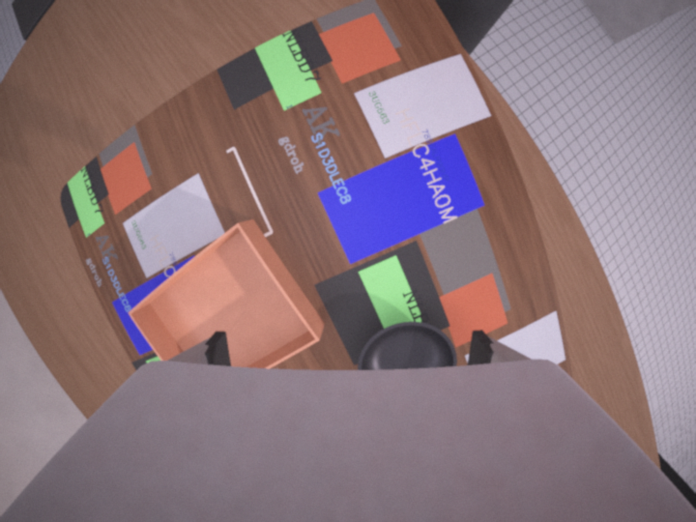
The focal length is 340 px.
The distance of the tray at (231, 304) from the point at (676, 123) is about 172.4 centimetres.
In the depth comparison of the tray at (231, 304) and the point at (676, 123), the closer one is the tray at (231, 304).
The distance from the camera to the bowl at (408, 348) comes out to 28.1 centimetres.
Seen from the camera, the point at (332, 117) lies at a depth of 25.1 centimetres.
Along the camera's viewing axis, the point at (149, 56) is 24.4 centimetres out.
By my estimate, the point at (574, 279) is 26.7 centimetres from the camera.
The distance from the camera to the point at (455, 185) comes out to 25.7 centimetres.
The scene depth at the point at (471, 213) is 26.1 centimetres.
